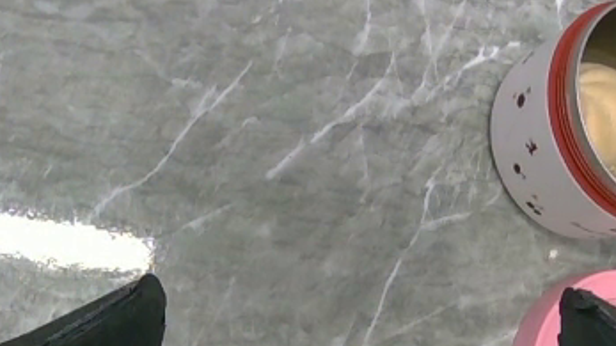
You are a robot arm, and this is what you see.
Follow the gripper's pointing line: does it get within 2 inches of the pink-trimmed tin at (552, 173)?
Answer: nope
From the tips of the fingers, how far forward along the approach axis is the pink-trimmed tin at (552, 173)?
Answer: 5.9 inches
